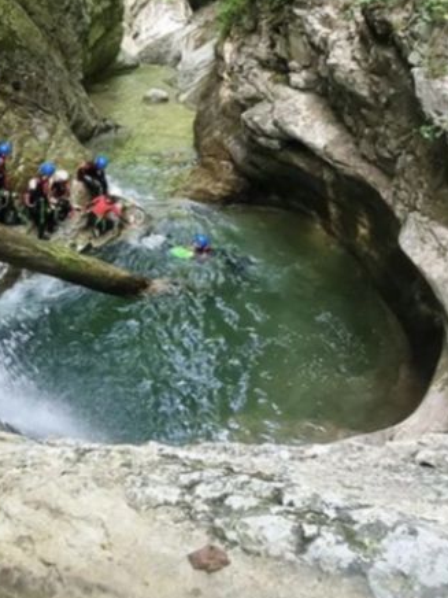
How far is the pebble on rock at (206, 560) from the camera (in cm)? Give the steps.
Edges: (192, 567), (226, 551)
True span ≈ 17.0 cm
Apparent span = √((226 − 192)² + (567 − 551)²) = 38 px
Focal length ≈ 640 px
Depth = focal length × true span / apparent span = 640 × 17.0 / 38 = 286.3 cm
